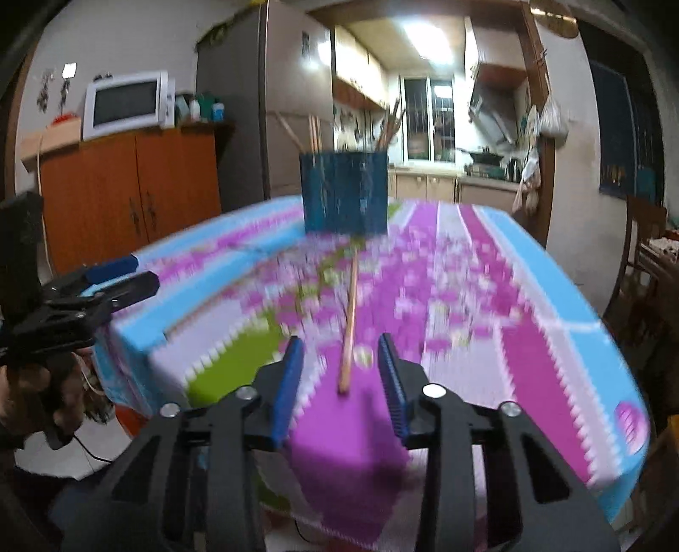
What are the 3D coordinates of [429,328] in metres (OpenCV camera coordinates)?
(0.068, 0.036, 0.189)

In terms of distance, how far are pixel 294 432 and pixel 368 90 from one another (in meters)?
3.04

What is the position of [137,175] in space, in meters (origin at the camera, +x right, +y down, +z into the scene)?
(-0.754, -0.392, 0.688)

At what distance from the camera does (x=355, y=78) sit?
77.21 inches

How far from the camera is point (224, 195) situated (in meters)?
1.20

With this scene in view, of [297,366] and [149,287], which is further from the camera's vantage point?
[149,287]

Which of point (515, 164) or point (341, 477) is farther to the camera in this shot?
point (515, 164)

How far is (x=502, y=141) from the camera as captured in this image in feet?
6.11

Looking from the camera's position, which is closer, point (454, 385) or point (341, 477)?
point (341, 477)

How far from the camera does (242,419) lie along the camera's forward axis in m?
0.06

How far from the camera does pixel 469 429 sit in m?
0.06

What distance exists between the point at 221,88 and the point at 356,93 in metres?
1.73

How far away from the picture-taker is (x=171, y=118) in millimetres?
763

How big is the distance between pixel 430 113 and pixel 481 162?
166.9 cm

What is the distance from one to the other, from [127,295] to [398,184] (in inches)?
129.54

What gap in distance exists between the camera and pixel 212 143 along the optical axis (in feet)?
3.19

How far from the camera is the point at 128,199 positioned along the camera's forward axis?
0.68 m

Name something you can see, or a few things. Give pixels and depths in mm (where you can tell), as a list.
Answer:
- microwave (127, 104)
- blue perforated utensil holder (345, 191): 382 mm
- orange cabinet (127, 191): 669 mm
